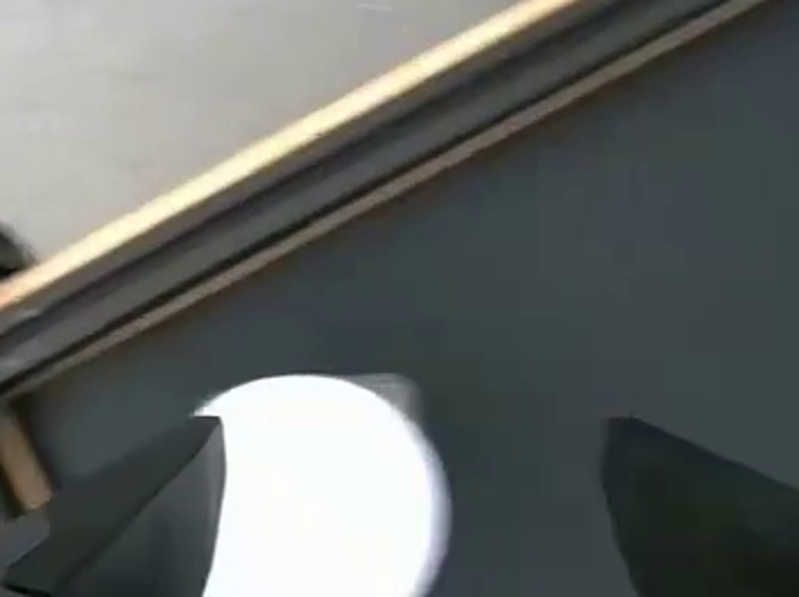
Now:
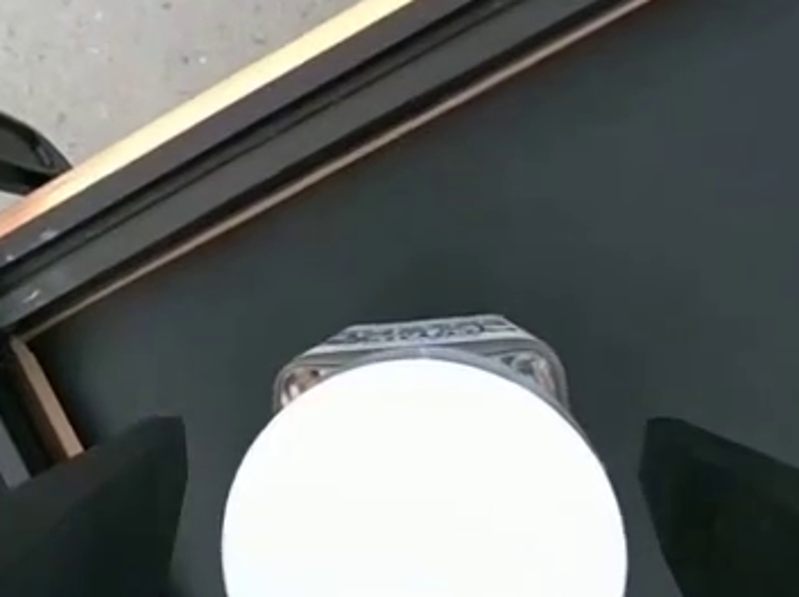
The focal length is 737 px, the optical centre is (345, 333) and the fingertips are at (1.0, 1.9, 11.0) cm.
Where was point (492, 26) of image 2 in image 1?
[400, 143]
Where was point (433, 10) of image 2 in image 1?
[362, 127]
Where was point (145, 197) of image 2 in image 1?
[110, 282]
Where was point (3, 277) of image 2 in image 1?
out of view
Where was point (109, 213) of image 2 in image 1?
[80, 295]
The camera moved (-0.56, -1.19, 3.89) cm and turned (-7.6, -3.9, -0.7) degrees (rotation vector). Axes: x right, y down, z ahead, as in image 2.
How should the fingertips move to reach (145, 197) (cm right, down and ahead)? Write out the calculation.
In image 1: (110, 282)
Lens distortion: small
Without the rotation = (110, 282) rotated by (7.6, 3.9, 0.7) degrees = (162, 182)
Shift in x = 162 − 145 = 17 px
Pixels from centre = 162 − 345 = -183 px
Depth = (focal length × move right − pixels from centre × move ahead) / shift = (737 × (-0.56) − (-183) × 3.89) / 17 = (-412.72 − (-711.87)) / 17 = 299.15 / 17 = 17.6 cm
Right of the camera = (x − centre x) × depth / focal length = (145 − 345) × 17.6 / 737 = -4.8 cm
Down from the camera = (y − centre y) × depth / focal length = (197 − 333) × 17.6 / 737 = -3.2 cm
From the fingertips = (right, down, depth) − fingertips = (-4.8, -3.2, 17.6) − (1.0, 1.9, 11.0) = (-5.8, -5.1, 6.6) cm
Would the fingertips close on that exact spot? no
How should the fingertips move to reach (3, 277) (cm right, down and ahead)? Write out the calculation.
In image 1: out of view, so can't triangulate
Depth ≈ 17.8 cm
Right of the camera = (x − centre x) × depth / focal length = (3 − 345) × 17.8 / 737 = -8.3 cm
Down from the camera = (y − centre y) × depth / focal length = (277 − 333) × 17.8 / 737 = -1.4 cm
From the fingertips = (right, down, depth) − fingertips = (-8.3, -1.4, 17.8) − (1.0, 1.9, 11.0) = (-9.3, -3.3, 6.8) cm
Would the fingertips close on that exact spot? no
